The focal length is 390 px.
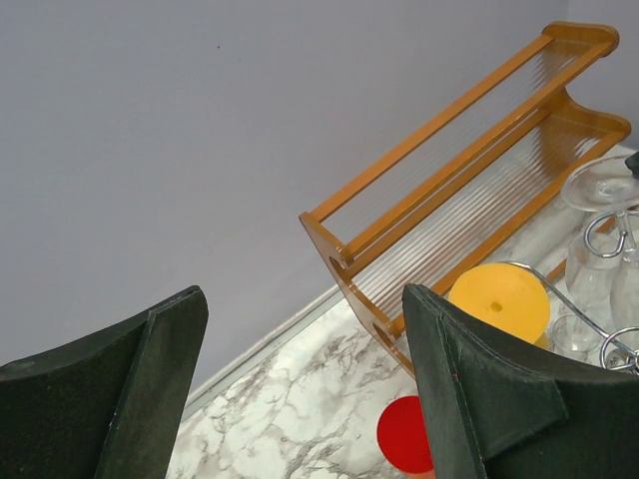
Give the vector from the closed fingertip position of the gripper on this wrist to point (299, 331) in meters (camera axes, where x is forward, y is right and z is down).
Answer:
(0.627, -0.041, 0.154)

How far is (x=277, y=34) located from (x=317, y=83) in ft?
0.294

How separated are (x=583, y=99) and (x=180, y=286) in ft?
2.948

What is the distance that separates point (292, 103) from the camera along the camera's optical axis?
566 millimetres

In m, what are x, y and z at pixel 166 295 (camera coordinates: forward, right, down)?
(0.627, -0.252, 0.082)

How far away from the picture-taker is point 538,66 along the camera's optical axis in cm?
62.3

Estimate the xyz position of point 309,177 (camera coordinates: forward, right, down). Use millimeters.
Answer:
(648, -23, -112)

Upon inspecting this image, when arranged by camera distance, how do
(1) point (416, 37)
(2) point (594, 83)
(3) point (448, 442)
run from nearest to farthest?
(3) point (448, 442) → (1) point (416, 37) → (2) point (594, 83)

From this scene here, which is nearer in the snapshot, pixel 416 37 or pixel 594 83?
pixel 416 37

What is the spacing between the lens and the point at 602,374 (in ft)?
0.212

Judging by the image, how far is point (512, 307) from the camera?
307 mm

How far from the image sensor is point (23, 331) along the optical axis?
0.537 meters

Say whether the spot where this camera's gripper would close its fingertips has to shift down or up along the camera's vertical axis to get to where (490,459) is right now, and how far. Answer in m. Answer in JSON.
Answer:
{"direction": "down", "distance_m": 0.024}

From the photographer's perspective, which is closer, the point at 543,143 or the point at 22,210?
the point at 22,210

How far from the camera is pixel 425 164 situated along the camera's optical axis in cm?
66.7

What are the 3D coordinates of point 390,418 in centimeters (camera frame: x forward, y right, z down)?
(44.9, 7.8, 20.1)

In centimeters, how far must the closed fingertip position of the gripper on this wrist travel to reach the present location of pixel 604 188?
28.4

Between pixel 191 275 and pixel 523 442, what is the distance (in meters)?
0.619

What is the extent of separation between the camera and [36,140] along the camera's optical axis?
0.434 m

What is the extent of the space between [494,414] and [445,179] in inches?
17.36

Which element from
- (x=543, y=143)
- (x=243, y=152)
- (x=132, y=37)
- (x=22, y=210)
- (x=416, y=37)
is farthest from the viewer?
(x=543, y=143)

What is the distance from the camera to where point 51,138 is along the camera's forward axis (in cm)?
44.0

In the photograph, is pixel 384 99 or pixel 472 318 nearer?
pixel 472 318

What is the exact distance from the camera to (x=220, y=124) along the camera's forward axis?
1.735 feet

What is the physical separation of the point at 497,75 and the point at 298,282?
48.6 cm

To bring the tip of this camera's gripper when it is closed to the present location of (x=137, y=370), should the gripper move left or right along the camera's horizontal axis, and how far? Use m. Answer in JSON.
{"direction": "left", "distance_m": 0.037}

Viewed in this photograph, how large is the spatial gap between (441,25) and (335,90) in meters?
0.212
